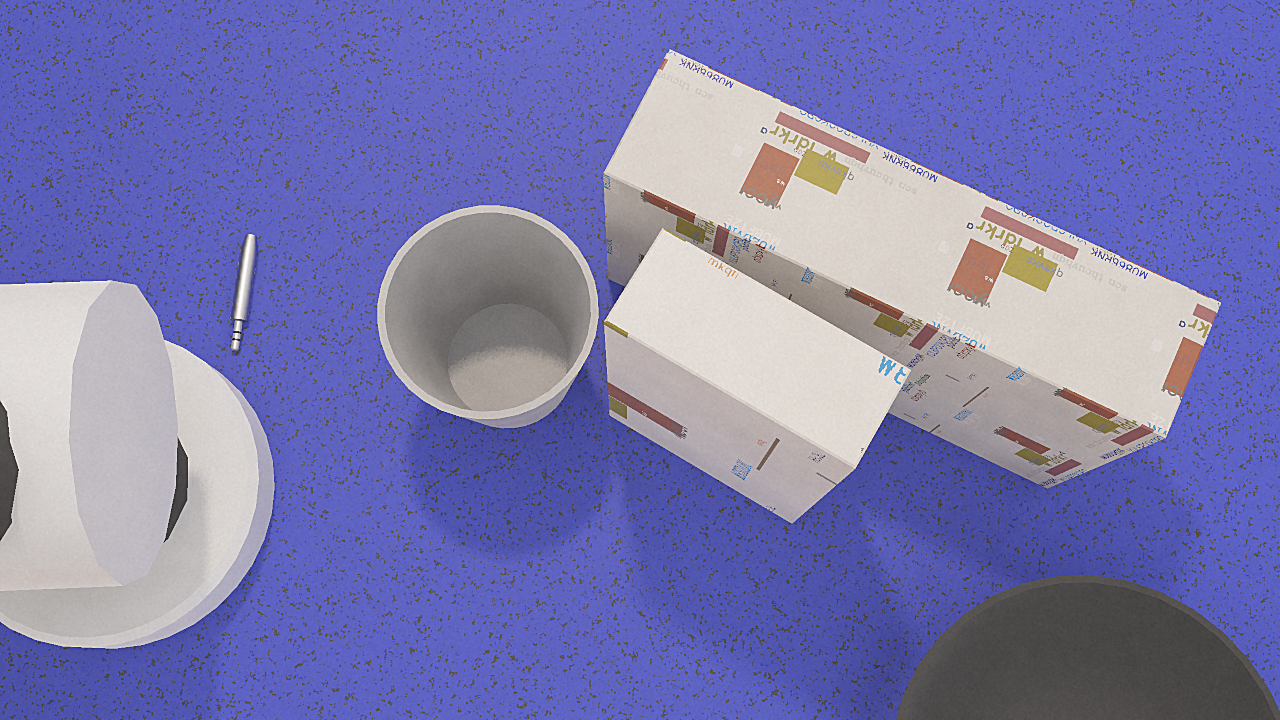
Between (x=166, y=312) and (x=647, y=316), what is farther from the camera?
(x=166, y=312)

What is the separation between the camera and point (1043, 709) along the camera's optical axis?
0.597 meters

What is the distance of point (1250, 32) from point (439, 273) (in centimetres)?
41.5

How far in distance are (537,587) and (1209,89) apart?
0.402 metres

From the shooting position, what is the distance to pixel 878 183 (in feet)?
1.655

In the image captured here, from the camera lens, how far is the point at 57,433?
1.367ft

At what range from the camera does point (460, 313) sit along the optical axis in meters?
0.623

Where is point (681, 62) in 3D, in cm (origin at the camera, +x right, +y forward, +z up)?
(1.6, 51.4, 11.2)

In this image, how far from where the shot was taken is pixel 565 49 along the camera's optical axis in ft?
2.189

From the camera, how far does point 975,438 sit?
60.1 cm

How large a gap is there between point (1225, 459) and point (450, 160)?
0.386m

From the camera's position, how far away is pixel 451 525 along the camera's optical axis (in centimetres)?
61.6

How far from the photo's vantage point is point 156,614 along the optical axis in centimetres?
57.2

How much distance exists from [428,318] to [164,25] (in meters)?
0.215

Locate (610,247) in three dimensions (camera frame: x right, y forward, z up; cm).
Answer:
(-1.3, 59.1, 4.9)

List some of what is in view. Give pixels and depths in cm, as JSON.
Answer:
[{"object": "cup", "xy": [488, 315], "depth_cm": 63.3}]
